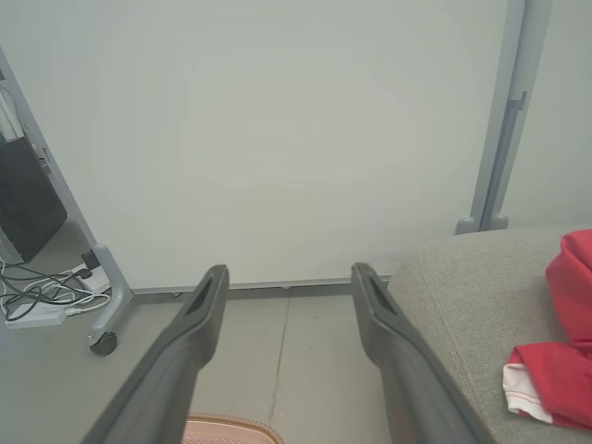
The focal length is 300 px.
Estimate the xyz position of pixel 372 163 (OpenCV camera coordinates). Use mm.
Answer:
(169, -128, 680)

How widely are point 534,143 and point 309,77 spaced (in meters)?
0.49

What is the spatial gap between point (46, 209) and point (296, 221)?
151.7cm

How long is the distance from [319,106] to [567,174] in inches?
22.39

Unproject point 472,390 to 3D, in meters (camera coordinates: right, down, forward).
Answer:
(0.161, 0.154, 0.263)

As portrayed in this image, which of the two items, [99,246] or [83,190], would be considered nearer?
[83,190]

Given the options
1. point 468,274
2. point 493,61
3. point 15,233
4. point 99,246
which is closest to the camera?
point 468,274

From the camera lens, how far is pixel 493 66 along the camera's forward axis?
58.6 cm

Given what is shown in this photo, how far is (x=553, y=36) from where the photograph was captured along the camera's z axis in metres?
0.56

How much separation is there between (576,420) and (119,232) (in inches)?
35.48

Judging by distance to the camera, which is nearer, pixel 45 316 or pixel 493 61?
pixel 493 61

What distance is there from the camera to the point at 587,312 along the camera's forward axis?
0.24m

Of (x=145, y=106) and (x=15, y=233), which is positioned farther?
(x=15, y=233)

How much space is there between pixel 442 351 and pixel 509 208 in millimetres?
557

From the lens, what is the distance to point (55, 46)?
58.6 centimetres

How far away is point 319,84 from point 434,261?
15.76 inches

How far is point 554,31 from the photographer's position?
55.2 centimetres

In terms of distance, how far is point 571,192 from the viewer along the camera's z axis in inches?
27.26

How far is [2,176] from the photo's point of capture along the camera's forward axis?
4.121 feet

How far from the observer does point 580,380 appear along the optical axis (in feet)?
0.67

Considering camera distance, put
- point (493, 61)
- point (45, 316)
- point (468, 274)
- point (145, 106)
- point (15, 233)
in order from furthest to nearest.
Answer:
point (15, 233) → point (45, 316) → point (145, 106) → point (493, 61) → point (468, 274)

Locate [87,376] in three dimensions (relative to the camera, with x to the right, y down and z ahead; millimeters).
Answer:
(-529, 392, 709)

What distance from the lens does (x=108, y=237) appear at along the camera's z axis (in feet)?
2.62
